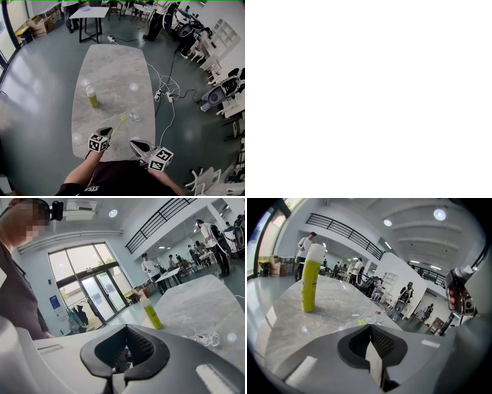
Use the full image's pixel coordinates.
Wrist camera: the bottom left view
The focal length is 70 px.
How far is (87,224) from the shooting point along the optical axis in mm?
2860

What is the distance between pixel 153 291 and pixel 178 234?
4176 millimetres

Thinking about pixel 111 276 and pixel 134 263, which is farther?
pixel 134 263

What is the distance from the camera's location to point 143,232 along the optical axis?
3208 mm

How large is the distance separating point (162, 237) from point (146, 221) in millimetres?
1334

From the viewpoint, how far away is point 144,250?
3707 millimetres

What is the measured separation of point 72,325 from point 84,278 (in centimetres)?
201.9

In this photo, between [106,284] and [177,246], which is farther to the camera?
[177,246]

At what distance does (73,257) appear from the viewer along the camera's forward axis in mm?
2974

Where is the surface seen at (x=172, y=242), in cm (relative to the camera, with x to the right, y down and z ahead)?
(381.2, -404.8, 400.8)

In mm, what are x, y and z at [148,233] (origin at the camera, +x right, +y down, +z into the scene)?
(1383, -3378, 3025)

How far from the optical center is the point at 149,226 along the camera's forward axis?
2.82 metres

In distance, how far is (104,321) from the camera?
294.9cm

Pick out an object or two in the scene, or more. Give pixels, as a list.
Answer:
- cup (208, 338)

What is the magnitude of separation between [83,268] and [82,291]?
1128mm

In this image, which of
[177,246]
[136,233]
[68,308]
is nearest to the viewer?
[68,308]

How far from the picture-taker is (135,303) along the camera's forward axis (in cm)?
390.3

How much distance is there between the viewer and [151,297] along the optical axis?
3.28 m
